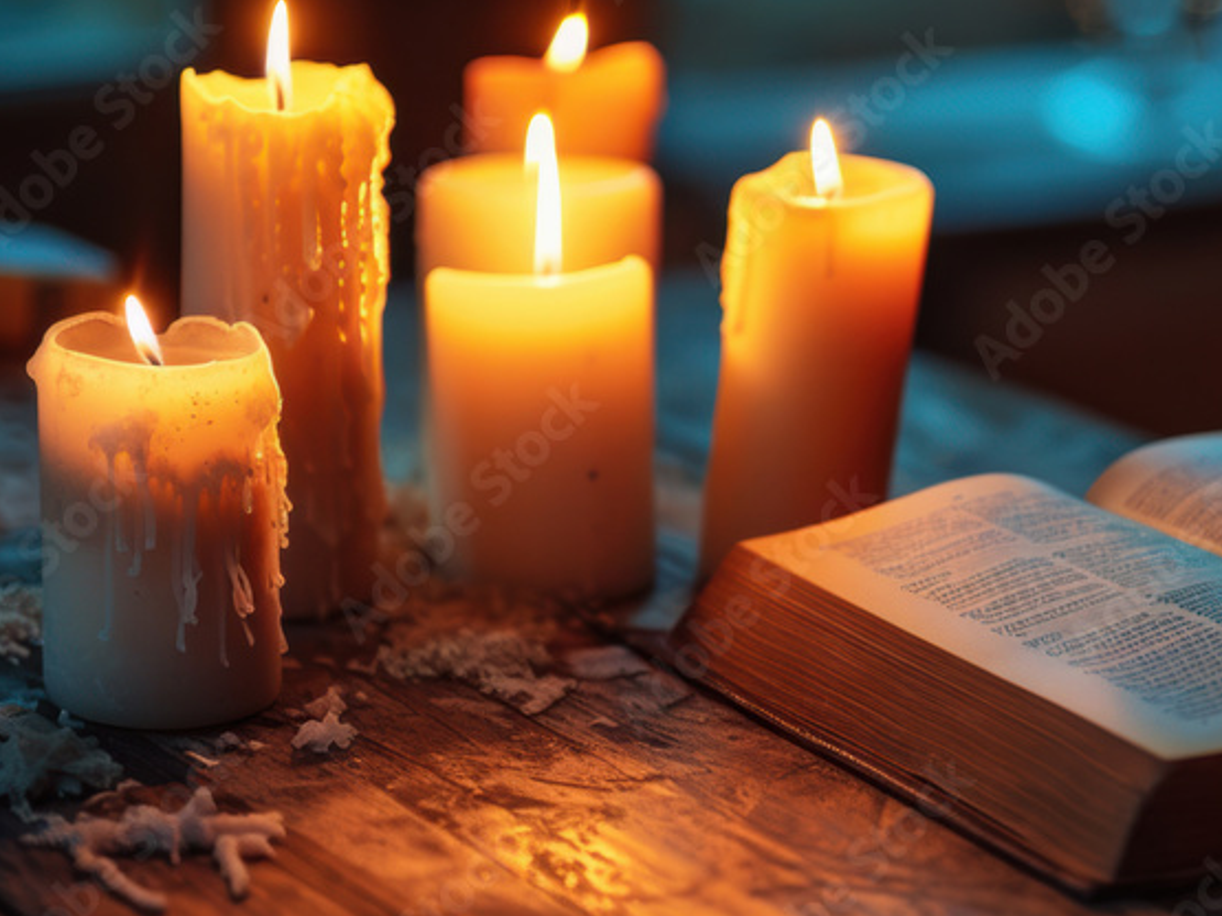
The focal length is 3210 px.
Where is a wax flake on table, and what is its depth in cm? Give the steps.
Position in the image: (161, 840)
Endpoints: (27, 844), (285, 835)
Apparent span = √((285 − 27)² + (844 − 835)²) = 258 px
Actual span ≈ 5.8 cm
Distance = focal length × actual span ÷ apparent span = 3210 × 5.8 ÷ 258 = 72.2 cm
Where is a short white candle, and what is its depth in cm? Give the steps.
Position in the image: (159, 520)
Endpoints: (159, 340), (168, 723)
Apparent span = √((168 − 159)² + (723 − 340)²) = 383 px
Actual span ≈ 9.1 cm
Distance = focal length × actual span ÷ apparent span = 3210 × 9.1 ÷ 383 = 76.3 cm
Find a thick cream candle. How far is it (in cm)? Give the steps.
Position in the image: (302, 285)
Endpoints: (280, 7), (346, 597)
Apparent span = √((346 − 280)² + (597 − 7)²) = 594 px
Actual span ≈ 15.3 cm
Distance = focal length × actual span ÷ apparent span = 3210 × 15.3 ÷ 594 = 82.7 cm
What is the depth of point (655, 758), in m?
0.777
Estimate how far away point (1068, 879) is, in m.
0.719
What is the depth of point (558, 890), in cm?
71.1
